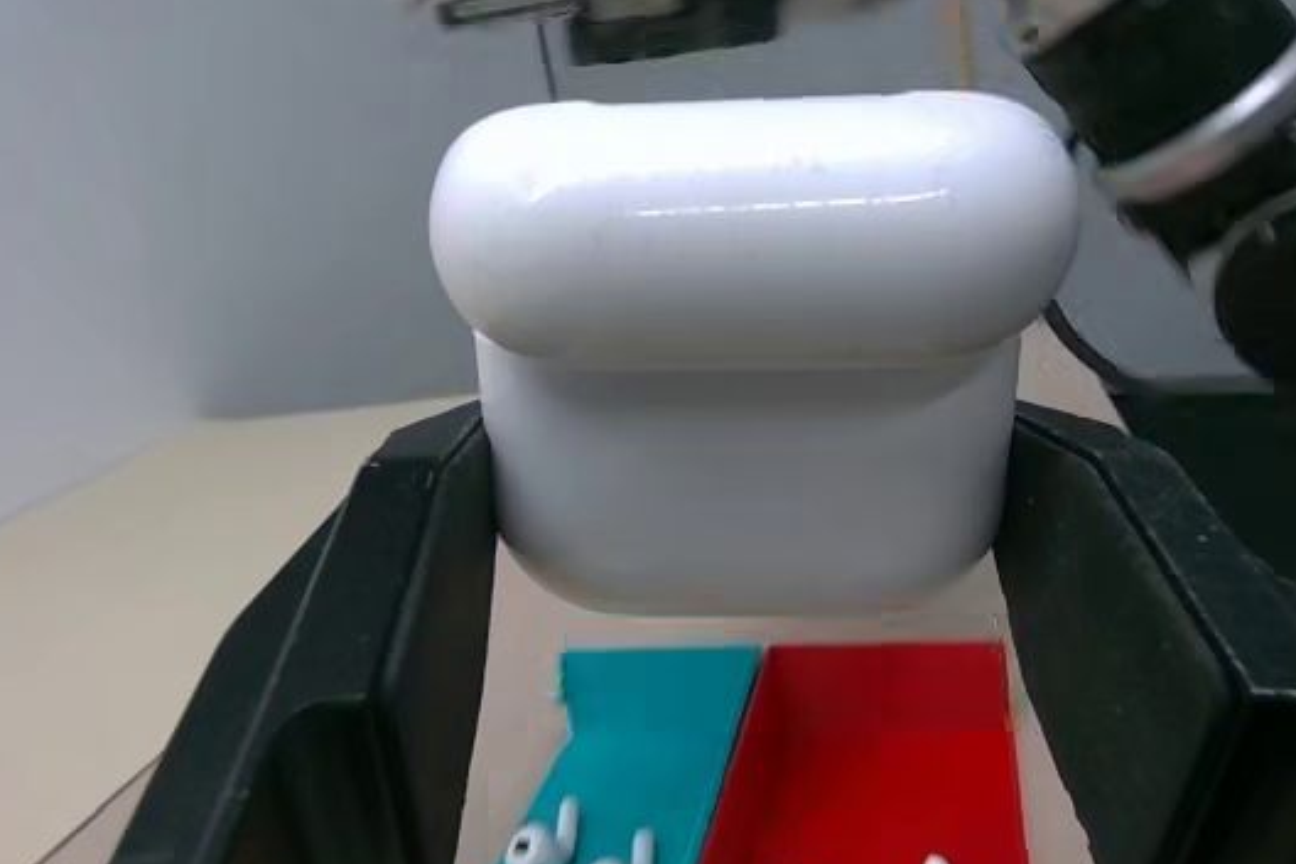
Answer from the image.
The real-world width of the white case at [747, 310] is close to 4.7 centimetres.
The distance from the camera to the white case at [747, 310] is 7.3 centimetres.
The earbud at [538, 855] lies at a distance from the white case at [747, 310] of about 24.0 centimetres.
